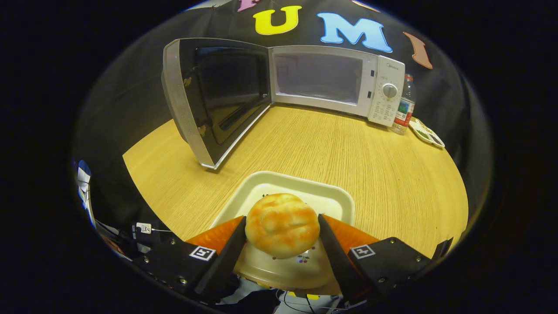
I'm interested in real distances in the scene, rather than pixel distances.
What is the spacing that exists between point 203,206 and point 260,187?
0.307 ft

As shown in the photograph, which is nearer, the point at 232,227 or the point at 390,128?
the point at 232,227

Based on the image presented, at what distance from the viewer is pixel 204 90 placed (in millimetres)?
149

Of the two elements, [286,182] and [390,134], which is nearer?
[286,182]

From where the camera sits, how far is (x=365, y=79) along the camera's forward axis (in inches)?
10.38

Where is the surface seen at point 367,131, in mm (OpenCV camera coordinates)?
(229, -97, 330)

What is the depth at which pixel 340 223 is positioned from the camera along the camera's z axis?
11.8cm

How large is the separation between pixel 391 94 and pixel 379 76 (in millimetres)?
65

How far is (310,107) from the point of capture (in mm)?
437

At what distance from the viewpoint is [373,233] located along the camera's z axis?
0.133 meters

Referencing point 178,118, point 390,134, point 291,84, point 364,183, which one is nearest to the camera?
point 178,118

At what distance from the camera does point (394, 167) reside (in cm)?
22.7

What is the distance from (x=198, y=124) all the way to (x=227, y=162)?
0.109 metres

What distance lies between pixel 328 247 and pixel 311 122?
1.083 ft

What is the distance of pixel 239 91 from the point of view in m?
0.238

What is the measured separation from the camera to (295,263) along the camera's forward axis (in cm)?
11.6

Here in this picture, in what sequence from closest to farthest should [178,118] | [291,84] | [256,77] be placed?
[178,118], [256,77], [291,84]

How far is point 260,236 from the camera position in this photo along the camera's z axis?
0.105 metres

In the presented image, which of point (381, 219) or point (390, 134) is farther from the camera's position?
point (390, 134)

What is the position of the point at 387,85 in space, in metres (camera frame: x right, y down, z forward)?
(0.269, -0.229, 0.237)

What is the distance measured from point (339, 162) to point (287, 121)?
0.193 m

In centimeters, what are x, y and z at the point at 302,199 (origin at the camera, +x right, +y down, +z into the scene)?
(2.5, 5.6, 18.2)

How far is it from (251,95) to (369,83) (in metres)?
0.304
